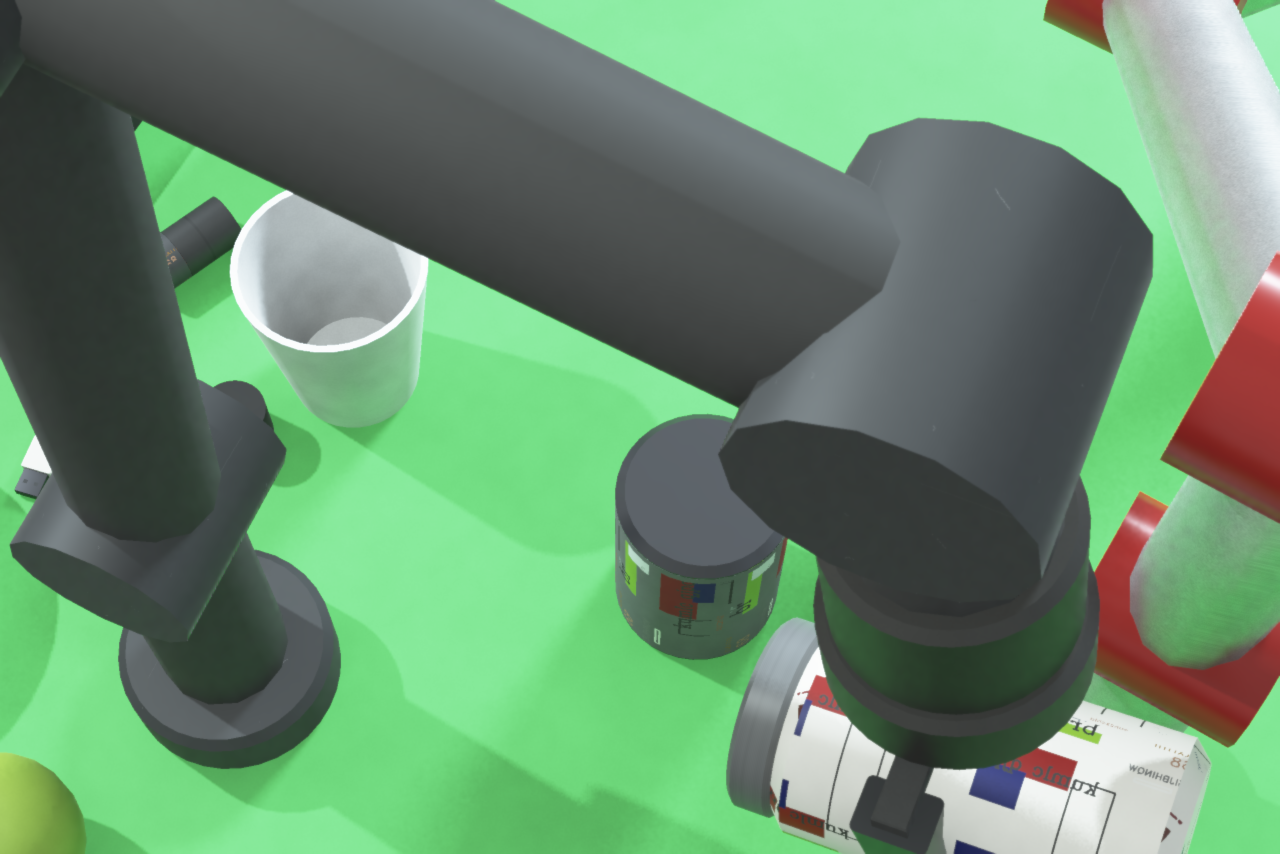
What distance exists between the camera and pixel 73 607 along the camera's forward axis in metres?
0.955

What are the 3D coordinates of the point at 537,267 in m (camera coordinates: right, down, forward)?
(-0.021, -0.032, 0.427)

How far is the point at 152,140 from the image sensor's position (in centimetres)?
106.1

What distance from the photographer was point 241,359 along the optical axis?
1.009 metres

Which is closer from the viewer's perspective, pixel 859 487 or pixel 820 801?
pixel 859 487

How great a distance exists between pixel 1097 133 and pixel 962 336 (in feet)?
2.254

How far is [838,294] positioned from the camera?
0.422m

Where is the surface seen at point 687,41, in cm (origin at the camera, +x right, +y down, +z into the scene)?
(2.5, -20.0, 108.9)

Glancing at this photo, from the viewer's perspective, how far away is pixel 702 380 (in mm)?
440

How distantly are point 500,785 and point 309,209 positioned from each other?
26.9 centimetres

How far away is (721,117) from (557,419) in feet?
1.863

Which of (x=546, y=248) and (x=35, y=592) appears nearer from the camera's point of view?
(x=546, y=248)

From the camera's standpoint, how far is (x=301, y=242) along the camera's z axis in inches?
37.64

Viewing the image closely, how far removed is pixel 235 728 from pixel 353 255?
0.225 meters

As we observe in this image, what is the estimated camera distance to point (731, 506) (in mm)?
860

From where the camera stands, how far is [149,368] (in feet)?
2.028

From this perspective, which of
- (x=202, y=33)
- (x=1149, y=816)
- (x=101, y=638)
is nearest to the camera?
(x=202, y=33)
